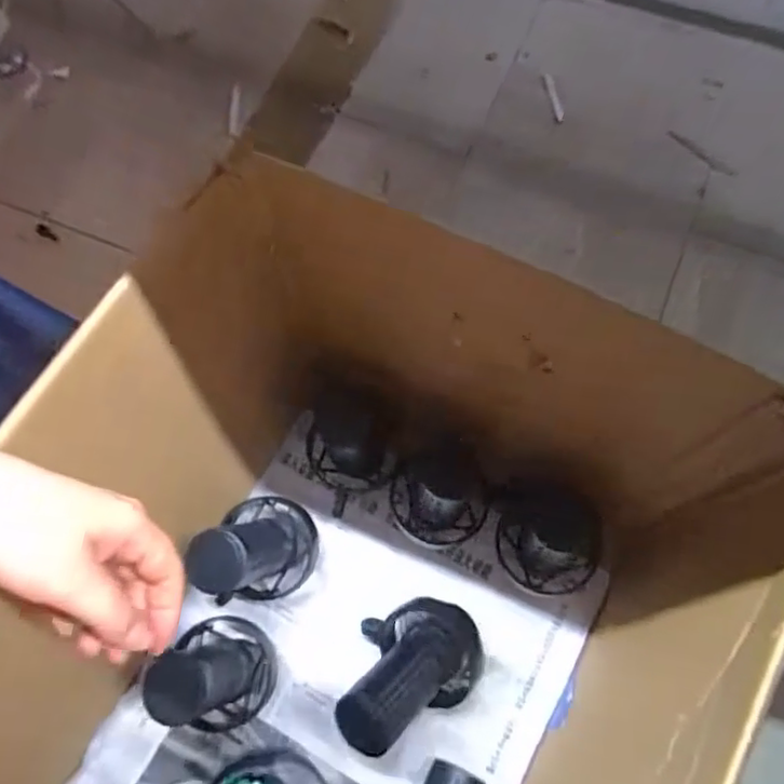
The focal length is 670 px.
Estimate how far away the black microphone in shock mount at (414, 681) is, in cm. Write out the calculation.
Endpoints: (334, 714), (473, 620)
Real size ≈ 15.2 cm
Size in the image = √((473 - 334)² + (714 - 620)²) = 168 px
Distance = focal length × real size / size in the image = 670 × 15.2 / 168 = 60.6 cm
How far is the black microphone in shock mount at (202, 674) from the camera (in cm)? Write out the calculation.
Endpoints: (143, 676), (277, 675)
Real size ≈ 12.0 cm
Size in the image = √((277 - 143)² + (676 - 675)²) = 134 px
Distance = focal length × real size / size in the image = 670 × 12.0 / 134 = 60.0 cm
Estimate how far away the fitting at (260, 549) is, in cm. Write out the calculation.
Endpoints: (185, 552), (318, 551)
Real size ≈ 12.7 cm
Size in the image = √((318 - 185)² + (552 - 551)²) = 133 px
Distance = focal length × real size / size in the image = 670 × 12.7 / 133 = 64.0 cm
